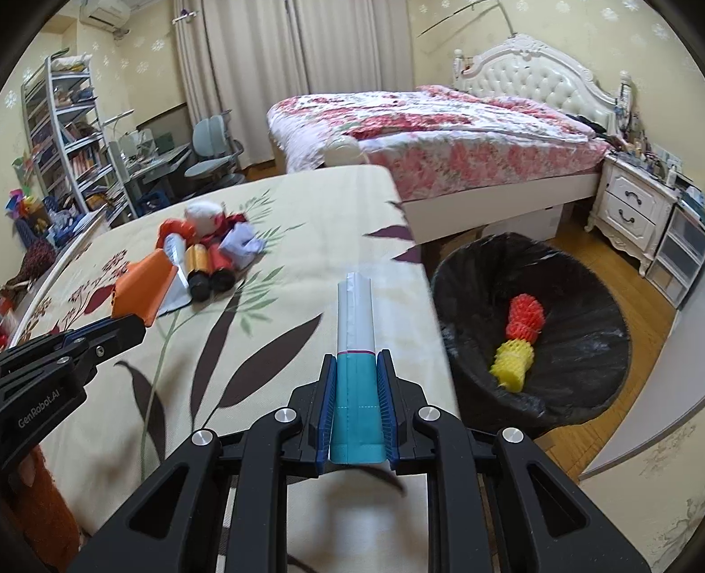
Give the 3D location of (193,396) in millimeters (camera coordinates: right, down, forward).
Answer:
(-104, 70, 147)

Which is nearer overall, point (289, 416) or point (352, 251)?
point (289, 416)

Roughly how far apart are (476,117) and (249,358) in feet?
3.418

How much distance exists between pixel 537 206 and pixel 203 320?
1310mm

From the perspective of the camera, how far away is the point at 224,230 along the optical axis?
262mm

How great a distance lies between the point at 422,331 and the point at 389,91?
3.322m

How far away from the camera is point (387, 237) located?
0.255m

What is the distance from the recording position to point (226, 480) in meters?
0.059

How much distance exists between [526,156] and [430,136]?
0.452 metres

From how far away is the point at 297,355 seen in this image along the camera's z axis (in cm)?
16.7

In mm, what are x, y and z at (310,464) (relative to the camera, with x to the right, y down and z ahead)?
(-11, 47, 61)

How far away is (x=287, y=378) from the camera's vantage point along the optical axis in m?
0.155

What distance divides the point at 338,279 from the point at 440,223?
0.755m

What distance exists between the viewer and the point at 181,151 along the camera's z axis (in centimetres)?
182.5

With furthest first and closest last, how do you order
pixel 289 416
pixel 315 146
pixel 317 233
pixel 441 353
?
pixel 315 146 > pixel 317 233 > pixel 441 353 > pixel 289 416

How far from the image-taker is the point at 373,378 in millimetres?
106

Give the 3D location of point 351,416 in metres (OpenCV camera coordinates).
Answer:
(0.000, 0.049, 0.095)

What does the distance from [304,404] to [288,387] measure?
72mm

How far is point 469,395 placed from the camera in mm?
207

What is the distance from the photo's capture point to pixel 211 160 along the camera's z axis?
210.7 cm

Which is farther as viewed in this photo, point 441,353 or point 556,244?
point 556,244

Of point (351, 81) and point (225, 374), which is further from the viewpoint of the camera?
point (351, 81)

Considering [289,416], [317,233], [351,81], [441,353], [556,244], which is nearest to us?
[289,416]
